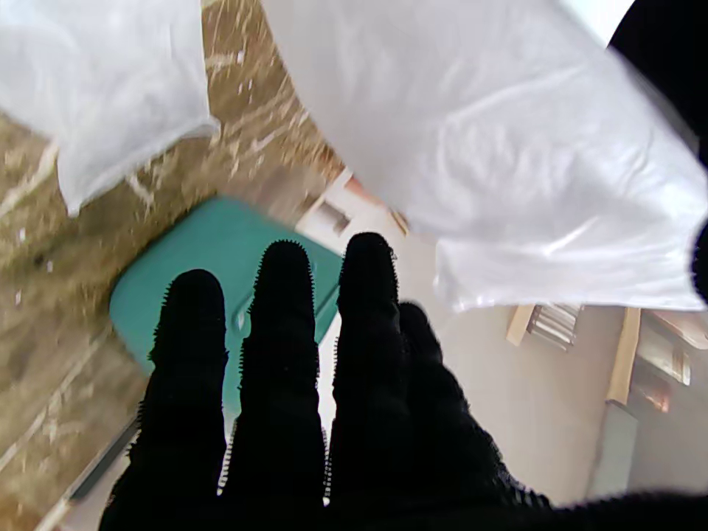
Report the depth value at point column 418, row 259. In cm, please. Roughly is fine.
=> 79
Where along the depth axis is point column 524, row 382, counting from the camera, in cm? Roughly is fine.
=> 70
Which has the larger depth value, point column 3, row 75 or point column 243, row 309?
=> point column 243, row 309
